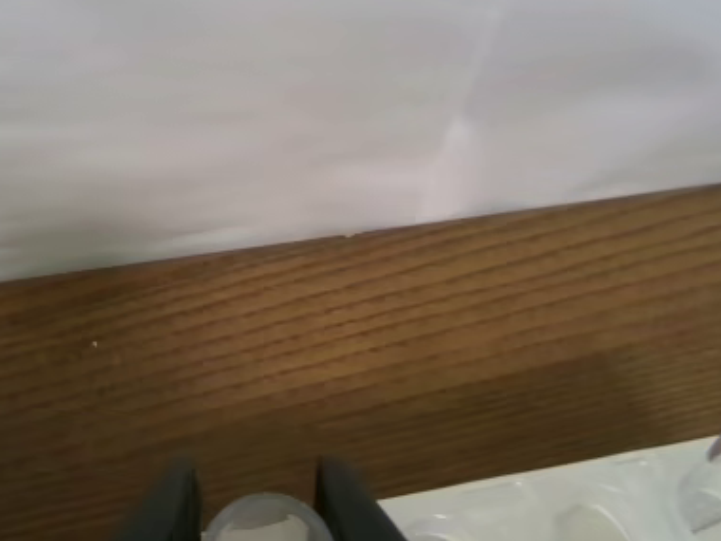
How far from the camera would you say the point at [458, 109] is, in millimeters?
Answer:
249 mm
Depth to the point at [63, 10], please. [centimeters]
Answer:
16.7 cm
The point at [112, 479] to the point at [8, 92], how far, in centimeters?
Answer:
13.3 cm
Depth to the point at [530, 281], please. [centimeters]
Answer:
28.5 cm
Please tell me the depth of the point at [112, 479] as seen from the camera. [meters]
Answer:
0.198 m
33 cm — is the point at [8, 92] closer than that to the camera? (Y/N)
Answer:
Y
